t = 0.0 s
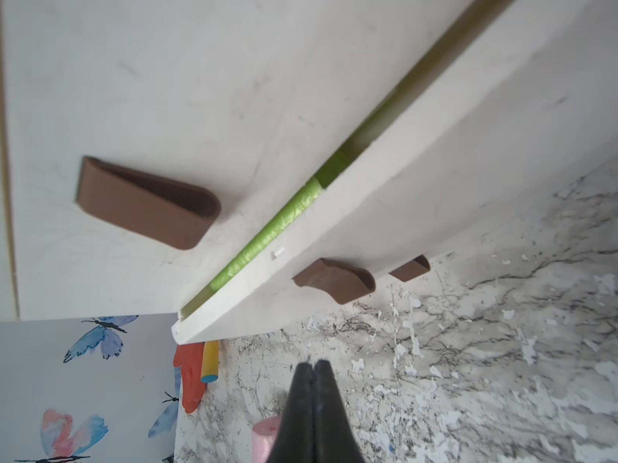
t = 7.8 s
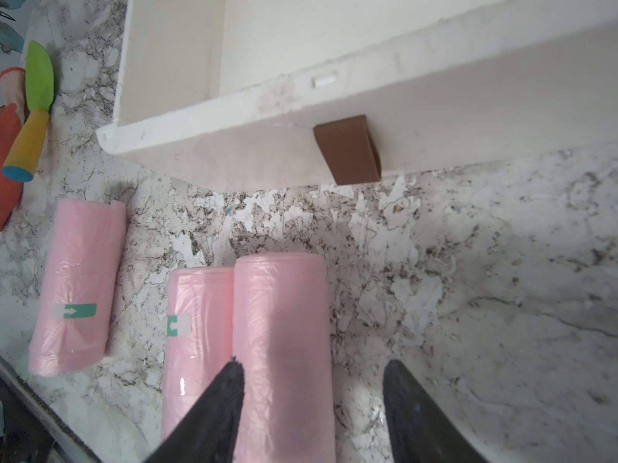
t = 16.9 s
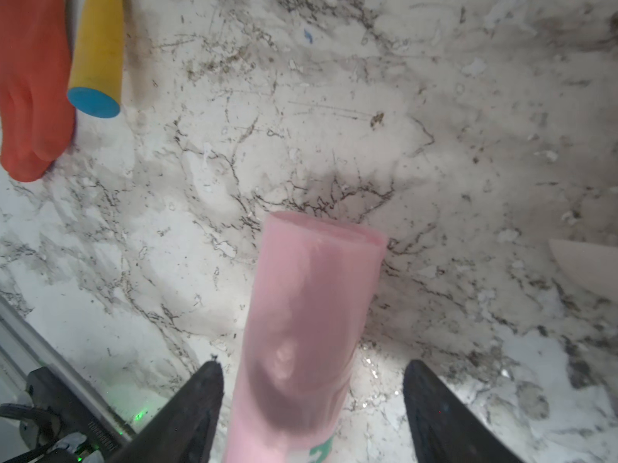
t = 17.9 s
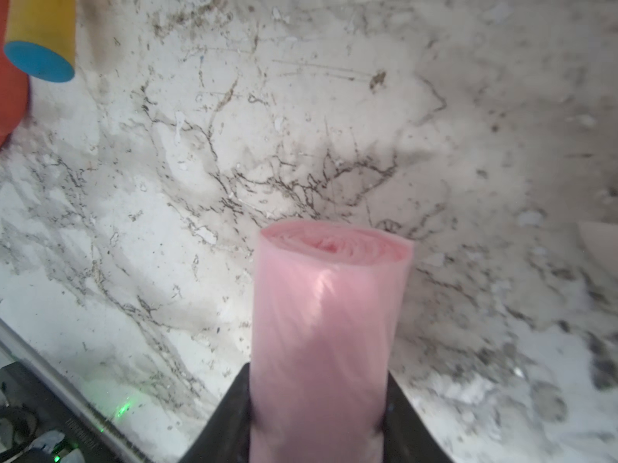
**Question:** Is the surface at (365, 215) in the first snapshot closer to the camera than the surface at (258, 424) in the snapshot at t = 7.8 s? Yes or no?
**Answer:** yes

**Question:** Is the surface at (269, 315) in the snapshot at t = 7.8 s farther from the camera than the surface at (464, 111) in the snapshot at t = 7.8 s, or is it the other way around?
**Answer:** surface at (269, 315) in the snapshot at t = 7.8 s

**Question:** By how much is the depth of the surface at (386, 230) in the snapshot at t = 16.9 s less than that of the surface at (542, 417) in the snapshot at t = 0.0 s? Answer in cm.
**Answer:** 2.8

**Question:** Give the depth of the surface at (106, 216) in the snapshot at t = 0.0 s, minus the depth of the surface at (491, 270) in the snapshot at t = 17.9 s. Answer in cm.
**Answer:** -2.3

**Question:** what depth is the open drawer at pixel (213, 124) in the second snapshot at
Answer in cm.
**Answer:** 10.2

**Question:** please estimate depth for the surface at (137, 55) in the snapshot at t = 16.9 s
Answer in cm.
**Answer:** 18.1

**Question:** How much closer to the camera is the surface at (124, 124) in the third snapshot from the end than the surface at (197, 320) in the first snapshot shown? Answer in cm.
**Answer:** 2.2

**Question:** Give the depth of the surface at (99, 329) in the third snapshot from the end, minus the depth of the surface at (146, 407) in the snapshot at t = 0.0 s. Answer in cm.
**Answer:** -34.0

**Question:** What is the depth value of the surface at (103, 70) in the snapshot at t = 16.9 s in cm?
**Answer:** 15.3

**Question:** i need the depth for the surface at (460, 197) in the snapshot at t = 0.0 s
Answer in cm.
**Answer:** 9.6

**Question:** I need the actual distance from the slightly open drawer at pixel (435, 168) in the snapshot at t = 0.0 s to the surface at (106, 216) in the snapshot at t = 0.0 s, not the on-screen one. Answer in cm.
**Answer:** 9.6

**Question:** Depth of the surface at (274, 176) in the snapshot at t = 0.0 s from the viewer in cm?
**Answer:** 8.9

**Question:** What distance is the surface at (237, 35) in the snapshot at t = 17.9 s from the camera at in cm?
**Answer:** 12.4

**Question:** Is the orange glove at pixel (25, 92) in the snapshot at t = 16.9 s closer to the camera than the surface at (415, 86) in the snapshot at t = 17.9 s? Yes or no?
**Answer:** no

